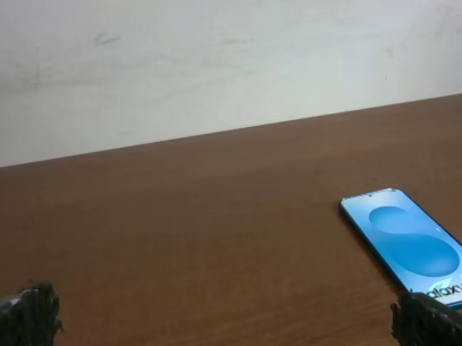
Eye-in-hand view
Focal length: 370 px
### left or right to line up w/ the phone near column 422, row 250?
right

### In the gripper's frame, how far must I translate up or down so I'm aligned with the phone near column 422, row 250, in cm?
13.4 down

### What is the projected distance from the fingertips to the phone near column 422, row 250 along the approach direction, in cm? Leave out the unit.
20.2

